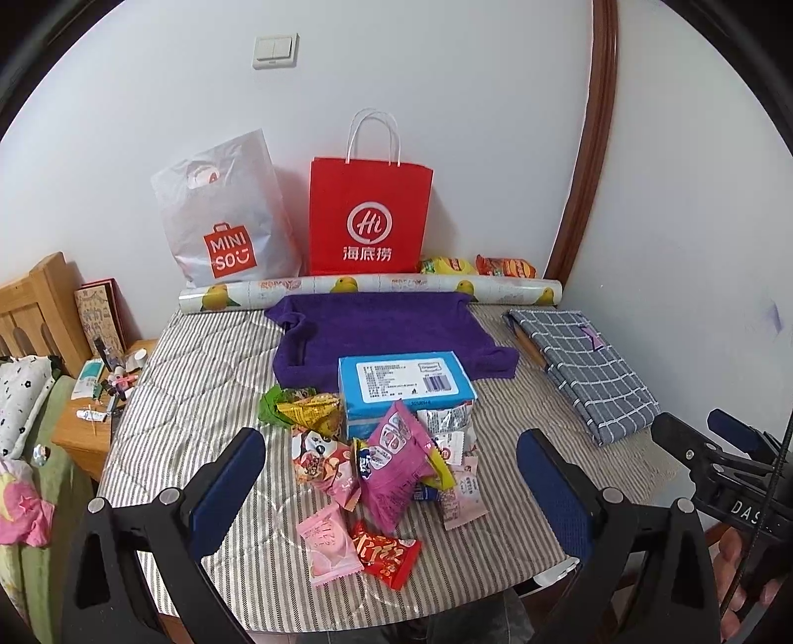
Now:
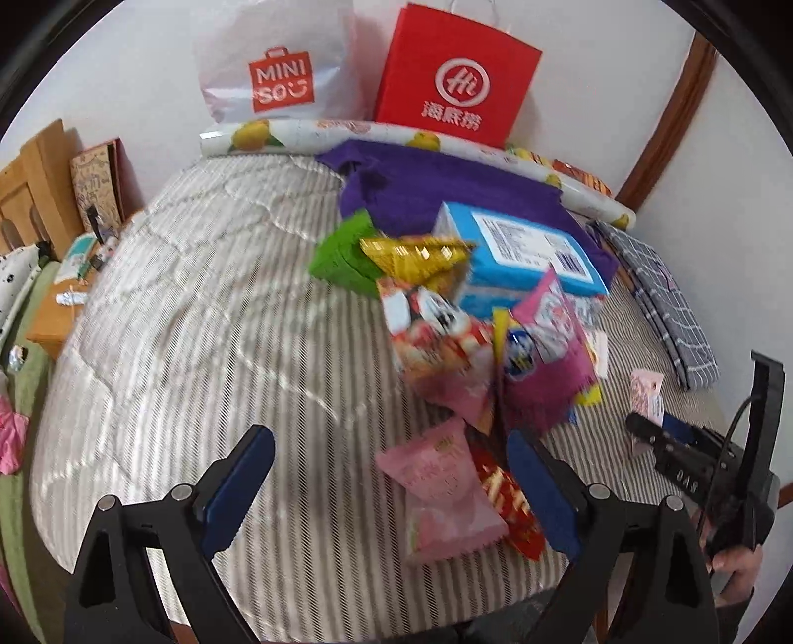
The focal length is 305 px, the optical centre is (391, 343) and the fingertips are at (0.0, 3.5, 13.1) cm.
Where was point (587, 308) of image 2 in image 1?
[450, 416]
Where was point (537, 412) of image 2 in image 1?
[382, 498]
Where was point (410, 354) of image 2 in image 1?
[300, 471]
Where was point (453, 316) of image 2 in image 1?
[324, 447]
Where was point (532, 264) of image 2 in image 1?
[395, 395]
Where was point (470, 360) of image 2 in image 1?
[339, 471]
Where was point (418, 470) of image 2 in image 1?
[315, 533]
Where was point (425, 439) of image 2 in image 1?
[318, 516]
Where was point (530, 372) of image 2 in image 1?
[371, 476]
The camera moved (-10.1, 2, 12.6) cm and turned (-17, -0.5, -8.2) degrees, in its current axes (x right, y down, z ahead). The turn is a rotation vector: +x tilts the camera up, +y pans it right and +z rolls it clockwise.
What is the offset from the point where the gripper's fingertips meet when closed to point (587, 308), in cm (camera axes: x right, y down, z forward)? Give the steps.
Match in image 1: (450, 416)
Lens distortion: too large to triangulate
Estimated depth ≈ 21.7 cm
Right of the camera ≈ 16.5 cm
Down from the camera ≈ -3.0 cm
Offset = (right, down, depth) − fingertips = (16.5, -3.0, 21.7) − (0.0, 3.5, 13.1) = (16.5, -6.5, 8.6) cm
Between the fingers? no
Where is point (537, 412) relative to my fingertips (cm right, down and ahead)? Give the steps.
Match in image 1: (382, 498)
Lens distortion: too large to triangulate
Estimated depth ≈ 15.8 cm
Right of the camera ≈ 8.4 cm
Down from the camera ≈ 4.0 cm
Offset = (right, down, depth) − fingertips = (8.4, 4.0, 15.8) − (0.0, 3.5, 13.1) = (8.4, 0.5, 2.7) cm
Between the fingers? no
